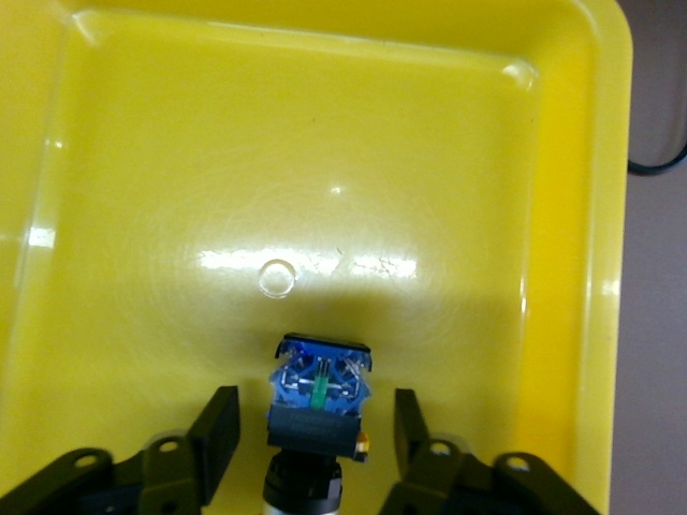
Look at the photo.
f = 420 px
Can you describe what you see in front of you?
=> I'm looking down into a shiny, glossy yellow tray with raised sides, resting on a greyish surface. A device with a blue, partly see-through body and black parts is at the bottom centre, between two black gripper fingers. Light reflects off the tray floor, and part of a dark cable shows at the right edge.
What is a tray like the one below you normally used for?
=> It's normally used for holding or carrying items and keeping them together.
I'd like to know which is nearer the camera: the spot at pixel (326, 335) or the point at (318, 393).
=> the point at (318, 393)
Range to the spot at pixel (280, 156)? Round it.
=> approximately 18 cm
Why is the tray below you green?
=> It isn't green; it's yellow.
What's the distance from my viewpoint to the spot at pixel (620, 330)? Round it.
=> approximately 18 cm
